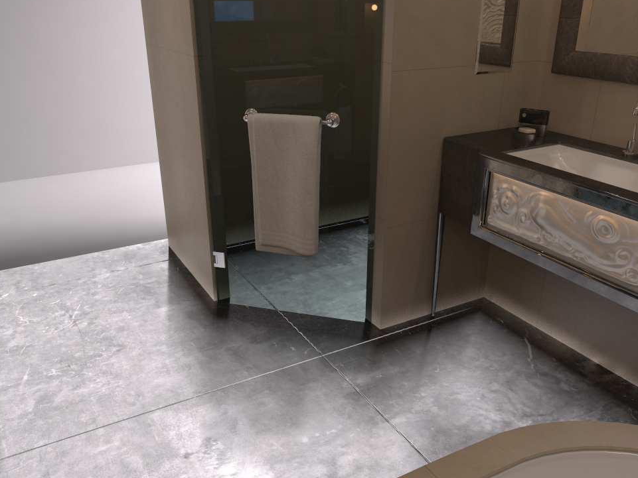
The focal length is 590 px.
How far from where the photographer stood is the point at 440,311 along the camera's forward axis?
2821 millimetres

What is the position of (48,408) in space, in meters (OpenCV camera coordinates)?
(-1.00, 0.62, 2.17)

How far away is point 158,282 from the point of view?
122 inches

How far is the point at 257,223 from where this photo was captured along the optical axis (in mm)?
2614

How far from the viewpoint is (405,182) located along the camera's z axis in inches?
96.5

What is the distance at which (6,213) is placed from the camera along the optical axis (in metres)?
4.12

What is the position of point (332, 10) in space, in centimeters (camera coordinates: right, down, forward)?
(12, -208, 536)

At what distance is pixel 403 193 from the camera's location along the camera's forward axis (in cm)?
247

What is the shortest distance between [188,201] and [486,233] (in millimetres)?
1501

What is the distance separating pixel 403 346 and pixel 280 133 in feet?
3.43

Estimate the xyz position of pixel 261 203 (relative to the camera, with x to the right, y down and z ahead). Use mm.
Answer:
(-248, -155, 2559)

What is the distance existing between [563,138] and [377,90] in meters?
2.49

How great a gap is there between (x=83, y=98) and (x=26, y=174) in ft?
2.57

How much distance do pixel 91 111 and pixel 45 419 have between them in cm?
343

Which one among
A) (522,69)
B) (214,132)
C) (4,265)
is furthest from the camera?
(214,132)

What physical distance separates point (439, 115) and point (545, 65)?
550mm

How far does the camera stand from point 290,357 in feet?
8.11

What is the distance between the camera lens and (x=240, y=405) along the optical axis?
7.15 ft

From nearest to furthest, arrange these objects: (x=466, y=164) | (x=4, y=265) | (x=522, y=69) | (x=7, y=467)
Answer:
(x=7, y=467), (x=466, y=164), (x=522, y=69), (x=4, y=265)

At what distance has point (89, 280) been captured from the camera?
314 cm

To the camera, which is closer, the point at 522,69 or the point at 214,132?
the point at 522,69

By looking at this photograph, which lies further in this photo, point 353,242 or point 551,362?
point 353,242

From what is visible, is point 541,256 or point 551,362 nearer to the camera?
point 541,256
